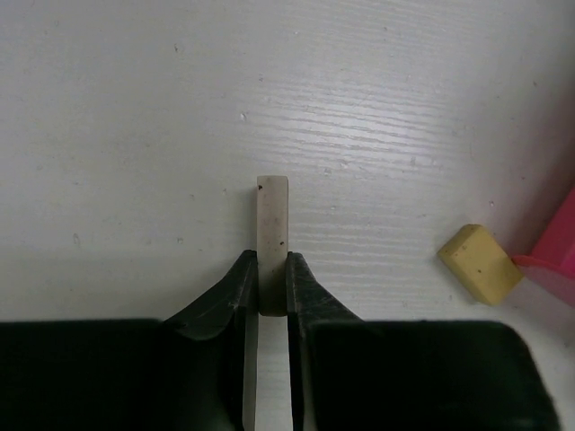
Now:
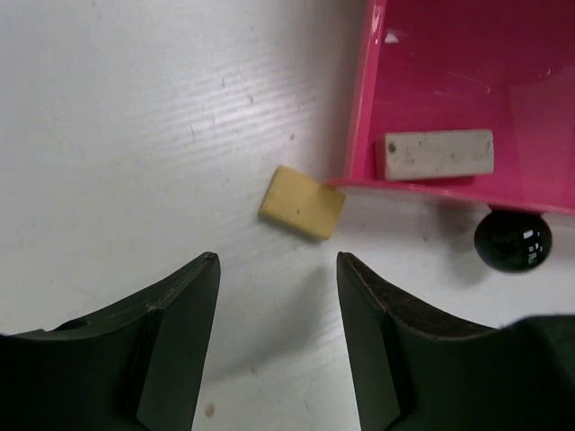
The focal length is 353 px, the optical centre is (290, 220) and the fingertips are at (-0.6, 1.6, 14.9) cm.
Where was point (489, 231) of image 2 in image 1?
out of view
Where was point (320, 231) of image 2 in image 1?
[489, 296]
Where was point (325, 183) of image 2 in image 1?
[512, 257]
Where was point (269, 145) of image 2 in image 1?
[470, 201]
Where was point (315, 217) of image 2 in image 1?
[491, 282]
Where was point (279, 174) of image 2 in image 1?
[477, 232]
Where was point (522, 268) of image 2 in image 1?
out of view
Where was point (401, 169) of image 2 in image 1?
out of view
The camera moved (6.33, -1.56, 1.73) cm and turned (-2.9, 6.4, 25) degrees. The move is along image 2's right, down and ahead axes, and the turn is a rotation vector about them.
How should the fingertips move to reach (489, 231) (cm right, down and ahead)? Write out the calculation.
In image 1: out of view, so can't triangulate
Estimated depth ≈ 15.4 cm
Right of the camera = (x − centre x) × depth / focal length = (489 − 290) × 15.4 / 353 = 8.7 cm
Down from the camera = (y − centre y) × depth / focal length = (231 − 220) × 15.4 / 353 = 0.5 cm
Offset = (right, down, depth) − fingertips = (8.7, 0.5, 15.4) − (-0.6, 1.6, 14.9) = (9.3, -1.1, 0.5) cm
Between the fingers? no
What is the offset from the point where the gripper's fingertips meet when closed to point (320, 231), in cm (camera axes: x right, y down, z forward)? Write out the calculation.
In image 1: (489, 296)
Lens distortion: small
With the camera's turn undone = (489, 296) rotated by (2.9, -6.4, -25) degrees = (449, 197)
Shift in x = 449 − 320 = 129 px
Pixels from centre = 449 − 290 = 159 px
Depth = (focal length × move right − pixels from centre × move ahead) / shift = (353 × 6.33 − 159 × 1.73) / 129 = (2234.49 − 275.07) / 129 = 1959.42 / 129 = 15.2 cm
Right of the camera = (x − centre x) × depth / focal length = (320 − 290) × 15.2 / 353 = 1.3 cm
Down from the camera = (y − centre y) × depth / focal length = (231 − 220) × 15.2 / 353 = 0.5 cm
Offset = (right, down, depth) − fingertips = (1.3, 0.5, 15.2) − (-0.6, 1.6, 14.9) = (1.9, -1.1, 0.3) cm
Between the fingers? maybe
